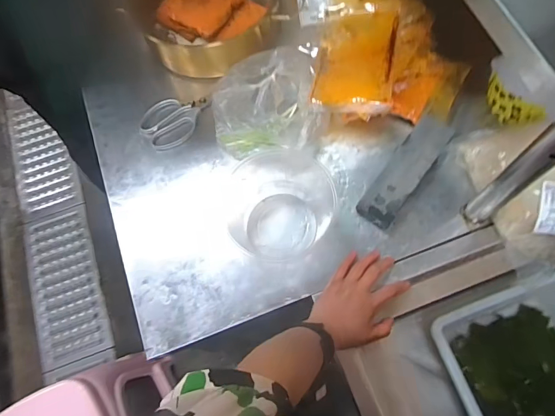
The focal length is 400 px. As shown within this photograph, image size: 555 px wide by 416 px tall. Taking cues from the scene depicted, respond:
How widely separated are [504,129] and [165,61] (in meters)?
0.655

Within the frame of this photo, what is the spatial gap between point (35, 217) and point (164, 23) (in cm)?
130.1

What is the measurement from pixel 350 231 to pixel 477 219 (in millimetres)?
211

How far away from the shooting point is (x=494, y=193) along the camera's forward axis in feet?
1.894

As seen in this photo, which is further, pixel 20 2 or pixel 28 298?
pixel 28 298

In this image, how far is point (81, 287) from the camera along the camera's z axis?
5.224 ft

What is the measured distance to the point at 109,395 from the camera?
38.87 inches

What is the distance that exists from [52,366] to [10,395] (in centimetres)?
17.3

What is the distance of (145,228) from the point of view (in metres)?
0.712

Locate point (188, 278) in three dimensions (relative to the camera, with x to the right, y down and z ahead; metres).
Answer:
(-0.147, 0.116, 0.662)

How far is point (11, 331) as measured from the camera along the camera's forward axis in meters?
1.541

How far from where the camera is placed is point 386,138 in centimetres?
73.1

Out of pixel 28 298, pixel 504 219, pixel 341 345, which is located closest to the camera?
pixel 341 345

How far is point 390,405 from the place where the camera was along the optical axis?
1.914ft

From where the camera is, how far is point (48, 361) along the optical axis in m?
1.504

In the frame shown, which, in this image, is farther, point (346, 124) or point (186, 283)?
point (346, 124)

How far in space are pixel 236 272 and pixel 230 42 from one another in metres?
0.455

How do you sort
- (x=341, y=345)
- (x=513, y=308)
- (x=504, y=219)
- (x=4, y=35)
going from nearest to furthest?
(x=341, y=345) → (x=504, y=219) → (x=4, y=35) → (x=513, y=308)

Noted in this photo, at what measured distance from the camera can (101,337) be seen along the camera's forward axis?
4.921 ft

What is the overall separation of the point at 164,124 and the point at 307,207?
1.041 ft

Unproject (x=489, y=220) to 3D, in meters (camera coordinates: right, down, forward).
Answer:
(0.352, 0.020, 0.667)

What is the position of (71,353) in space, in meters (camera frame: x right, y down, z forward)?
(-0.769, 0.542, 1.500)

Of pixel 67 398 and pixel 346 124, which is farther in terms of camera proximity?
pixel 67 398
